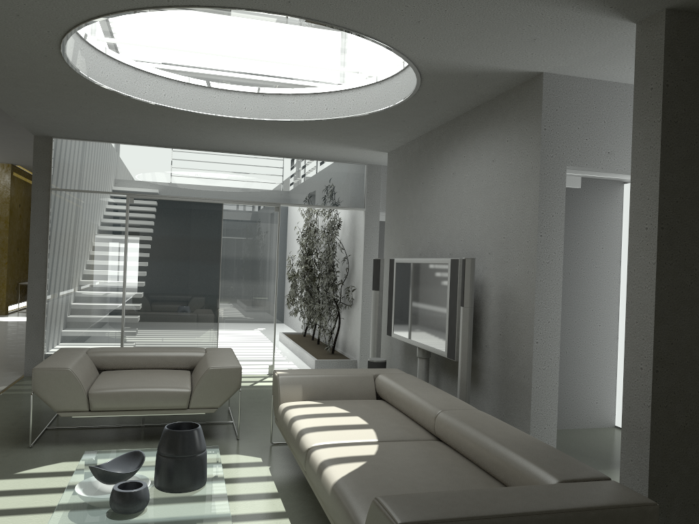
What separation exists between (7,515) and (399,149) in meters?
4.88

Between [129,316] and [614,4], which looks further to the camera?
[129,316]

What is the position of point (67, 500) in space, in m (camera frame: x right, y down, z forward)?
(-1.36, 1.15, 2.92)

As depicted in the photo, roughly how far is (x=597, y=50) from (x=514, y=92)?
0.81 metres

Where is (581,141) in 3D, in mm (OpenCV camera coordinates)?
(1553, -805, 4044)

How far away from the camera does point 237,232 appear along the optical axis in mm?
7341

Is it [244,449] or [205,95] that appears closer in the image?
[244,449]

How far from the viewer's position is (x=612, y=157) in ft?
13.5

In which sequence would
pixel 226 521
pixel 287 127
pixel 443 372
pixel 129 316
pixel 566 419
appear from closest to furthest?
pixel 226 521
pixel 566 419
pixel 443 372
pixel 287 127
pixel 129 316

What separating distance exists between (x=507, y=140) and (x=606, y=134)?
2.16ft

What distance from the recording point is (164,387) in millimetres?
4555

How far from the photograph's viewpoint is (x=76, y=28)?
349 centimetres

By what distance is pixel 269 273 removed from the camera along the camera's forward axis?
24.4 feet

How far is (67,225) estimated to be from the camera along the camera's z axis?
6876 millimetres

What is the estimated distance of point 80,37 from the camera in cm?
431

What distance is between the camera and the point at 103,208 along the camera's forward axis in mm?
6975

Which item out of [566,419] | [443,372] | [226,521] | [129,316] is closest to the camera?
[226,521]

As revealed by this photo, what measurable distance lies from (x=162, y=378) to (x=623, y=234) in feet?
12.0

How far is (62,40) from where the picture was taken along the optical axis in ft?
12.1

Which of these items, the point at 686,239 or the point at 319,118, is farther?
the point at 319,118

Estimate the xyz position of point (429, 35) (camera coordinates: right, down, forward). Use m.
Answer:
(0.45, -1.28, 3.41)

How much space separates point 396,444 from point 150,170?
5.06m

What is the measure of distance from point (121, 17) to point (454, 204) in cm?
292
